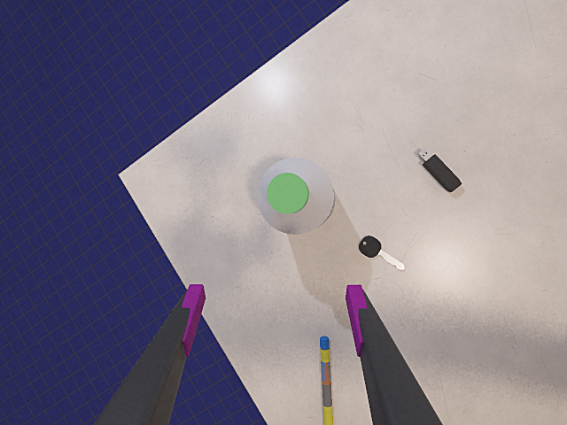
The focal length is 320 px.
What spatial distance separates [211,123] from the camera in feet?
1.264

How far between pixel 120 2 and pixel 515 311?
1485mm

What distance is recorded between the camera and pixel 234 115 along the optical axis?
0.380 metres

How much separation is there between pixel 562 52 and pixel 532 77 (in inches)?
1.37

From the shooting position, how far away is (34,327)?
4.102ft

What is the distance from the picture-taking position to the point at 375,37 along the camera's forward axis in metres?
0.352

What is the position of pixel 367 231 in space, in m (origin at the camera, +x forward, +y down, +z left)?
(0.354, 0.021, -0.092)

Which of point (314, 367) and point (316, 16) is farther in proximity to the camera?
point (316, 16)

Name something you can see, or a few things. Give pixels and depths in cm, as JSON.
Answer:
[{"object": "pen", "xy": [326, 381], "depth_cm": 35.2}, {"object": "key", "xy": [376, 250], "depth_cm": 34.9}, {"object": "bottle", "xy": [296, 196], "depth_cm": 23.2}, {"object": "plug", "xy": [439, 171], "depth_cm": 33.0}]

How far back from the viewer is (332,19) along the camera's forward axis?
360mm

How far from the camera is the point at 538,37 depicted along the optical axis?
0.325m

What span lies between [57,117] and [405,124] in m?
1.361

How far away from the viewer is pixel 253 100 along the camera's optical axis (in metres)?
0.376

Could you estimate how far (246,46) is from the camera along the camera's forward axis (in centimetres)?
110.1

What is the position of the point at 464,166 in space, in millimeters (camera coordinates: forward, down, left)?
(337, -49, -190)

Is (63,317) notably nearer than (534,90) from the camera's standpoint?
No

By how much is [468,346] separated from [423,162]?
19.9 cm
